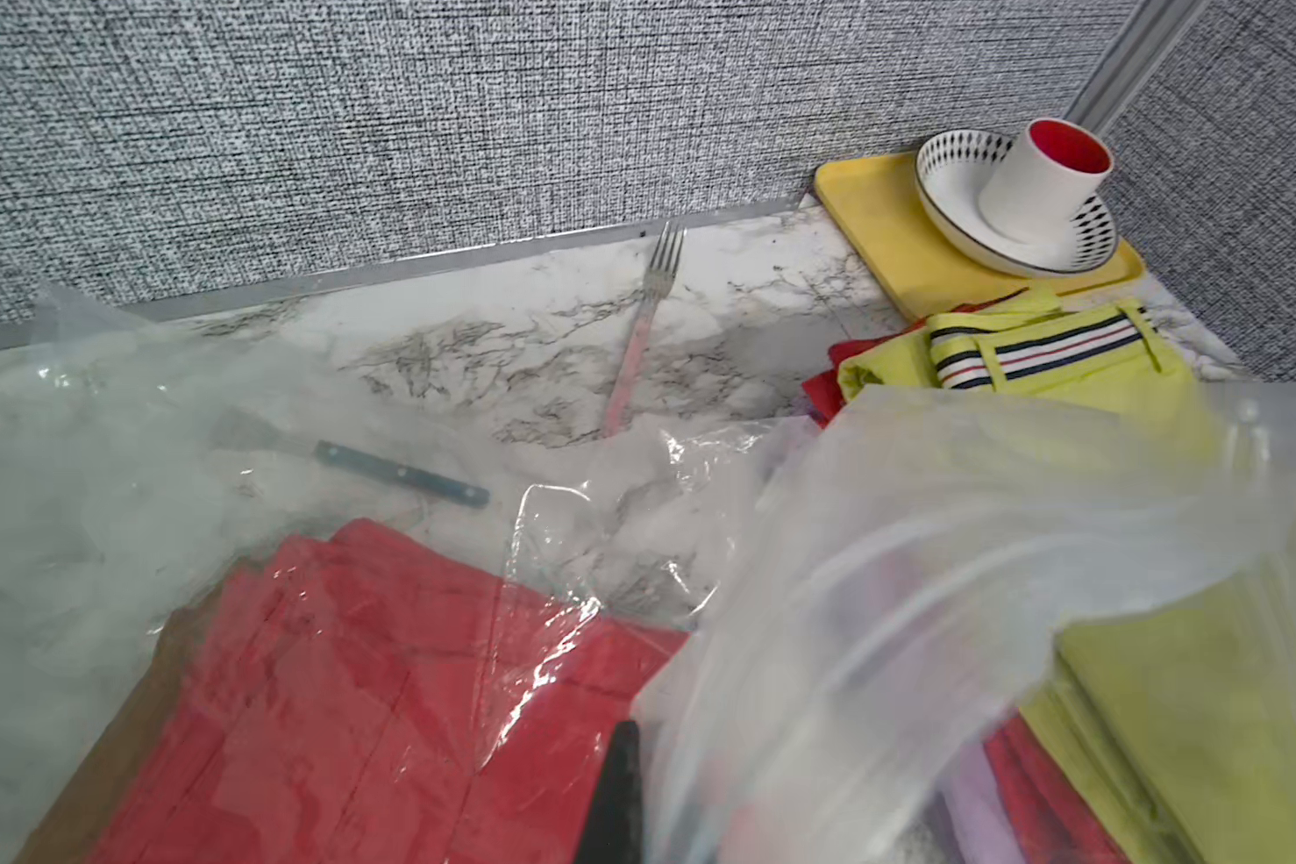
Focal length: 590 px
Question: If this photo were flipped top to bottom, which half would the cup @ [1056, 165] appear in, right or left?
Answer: right

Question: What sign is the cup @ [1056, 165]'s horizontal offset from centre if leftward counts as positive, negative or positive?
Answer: negative

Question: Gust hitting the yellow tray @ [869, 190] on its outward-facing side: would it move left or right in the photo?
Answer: left

